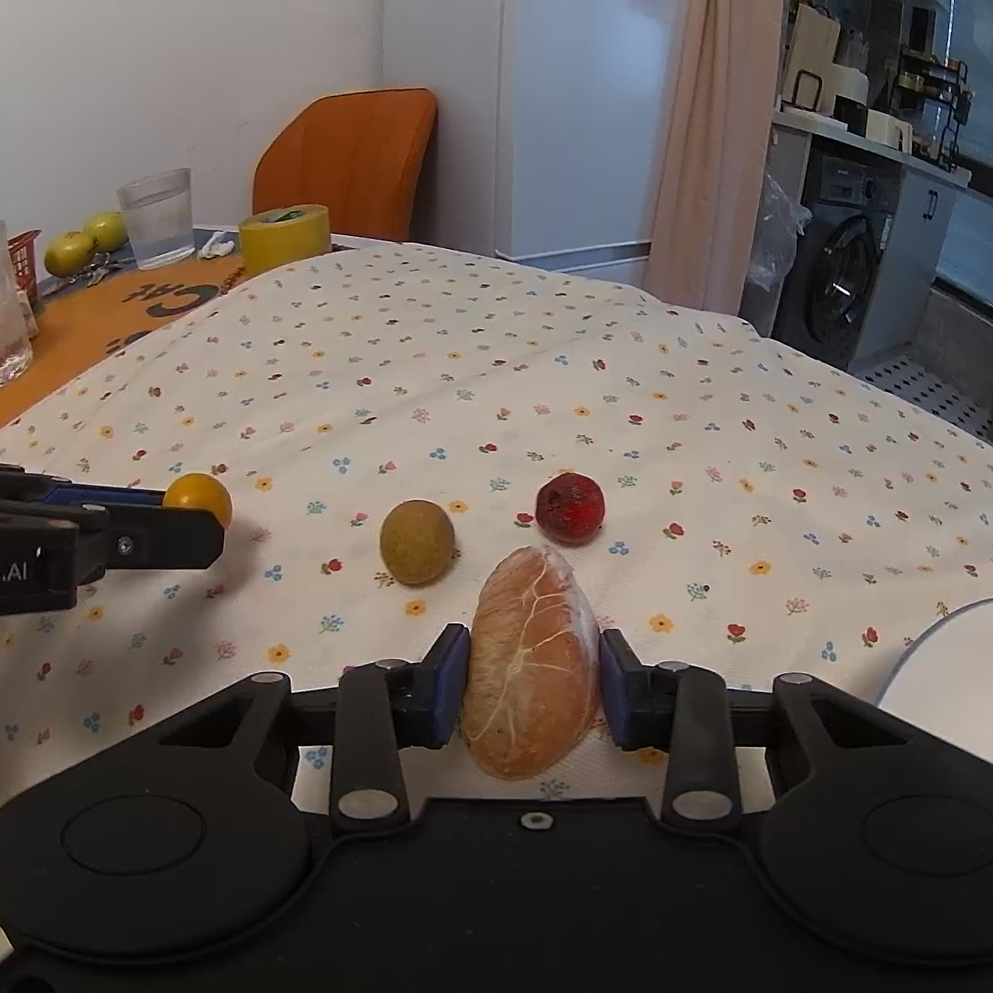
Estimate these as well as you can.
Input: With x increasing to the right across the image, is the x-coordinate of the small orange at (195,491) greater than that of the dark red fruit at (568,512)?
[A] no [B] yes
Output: [A]
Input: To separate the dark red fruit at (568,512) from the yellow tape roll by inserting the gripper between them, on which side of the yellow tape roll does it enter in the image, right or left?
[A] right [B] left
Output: [A]
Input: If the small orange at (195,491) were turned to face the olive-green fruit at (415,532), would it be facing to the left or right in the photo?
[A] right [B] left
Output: [A]
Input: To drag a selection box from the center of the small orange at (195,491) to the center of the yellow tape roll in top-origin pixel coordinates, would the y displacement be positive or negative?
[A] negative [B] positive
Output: [A]
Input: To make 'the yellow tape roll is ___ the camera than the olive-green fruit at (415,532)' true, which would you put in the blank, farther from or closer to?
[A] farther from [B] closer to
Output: [A]
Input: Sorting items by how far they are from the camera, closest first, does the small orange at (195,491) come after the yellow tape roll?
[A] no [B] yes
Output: [A]
